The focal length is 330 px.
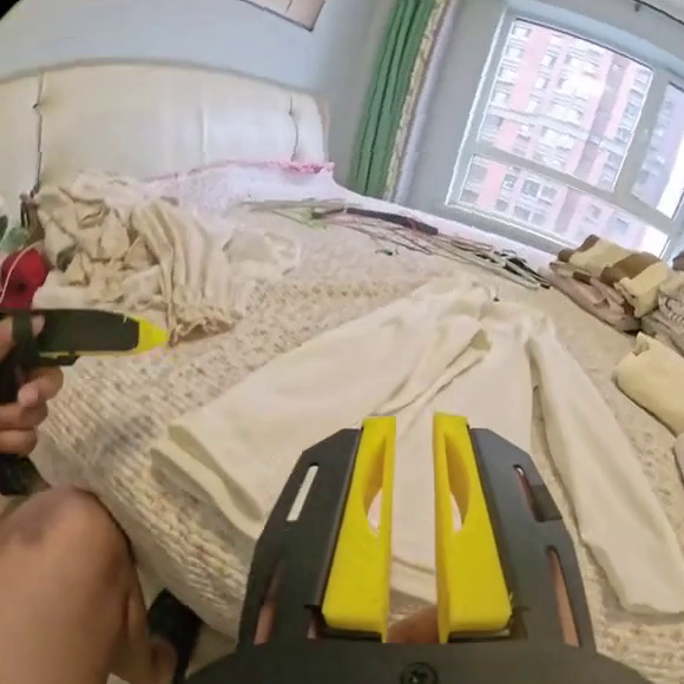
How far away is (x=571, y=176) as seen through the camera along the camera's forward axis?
2154 mm

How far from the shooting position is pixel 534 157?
7.337 feet

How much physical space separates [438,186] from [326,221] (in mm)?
1717

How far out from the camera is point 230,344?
461mm

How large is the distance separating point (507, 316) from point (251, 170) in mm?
1450

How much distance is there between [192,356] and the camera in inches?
16.96

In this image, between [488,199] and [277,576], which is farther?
[488,199]

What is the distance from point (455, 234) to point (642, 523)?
1326mm

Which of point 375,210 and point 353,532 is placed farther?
point 375,210

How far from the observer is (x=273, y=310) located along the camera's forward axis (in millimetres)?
564

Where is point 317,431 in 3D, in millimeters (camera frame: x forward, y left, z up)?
(320, 26, -86)

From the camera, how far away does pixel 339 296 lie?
2.124 feet

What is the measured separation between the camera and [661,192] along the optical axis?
1.777 m

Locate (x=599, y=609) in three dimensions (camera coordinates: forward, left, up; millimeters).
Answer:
(150, -206, -212)

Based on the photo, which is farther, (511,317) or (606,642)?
(511,317)

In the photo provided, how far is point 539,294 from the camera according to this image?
0.898 metres

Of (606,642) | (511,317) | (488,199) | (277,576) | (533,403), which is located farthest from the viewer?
(488,199)

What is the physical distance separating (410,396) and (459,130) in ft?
8.943

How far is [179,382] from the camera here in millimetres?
383

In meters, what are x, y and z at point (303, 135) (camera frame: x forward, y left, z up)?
(1.893, 0.285, 1.268)

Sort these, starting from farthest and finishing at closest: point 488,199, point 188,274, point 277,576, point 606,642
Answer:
point 488,199, point 188,274, point 606,642, point 277,576

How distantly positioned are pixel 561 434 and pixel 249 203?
1.423m

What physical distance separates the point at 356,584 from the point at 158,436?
32.4 cm
